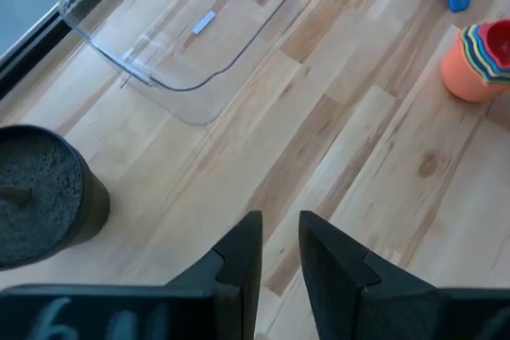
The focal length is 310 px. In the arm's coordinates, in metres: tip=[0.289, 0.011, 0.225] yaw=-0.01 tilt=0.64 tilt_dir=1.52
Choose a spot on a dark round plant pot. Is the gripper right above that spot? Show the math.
Dark round plant pot: at (89, 220)
Going straight down, the gripper lands at: (259, 252)
Error right in the picture ≈ -0.162 m
Error up in the picture ≈ 0.026 m
Picture right, in the arm's axes = (cos(yaw), sin(yaw)) = (cos(-0.01), sin(-0.01)) = (1.000, -0.010)
Picture up, in the arm's axes = (-sin(yaw), cos(yaw)) = (0.010, 1.000)
Move = error right · picture right + error up · picture up = -0.162 · (1.000, -0.010) + 0.026 · (0.010, 1.000) = (-0.162, 0.028) m
Goal = tip + move = (0.289, 0.011) + (-0.162, 0.028) = (0.127, 0.039) m
Distance to move = √((-0.162)² + 0.028²) = 0.164 m
Lined up (within 0.02 m)? 0.164 ≥ 0.02, so no
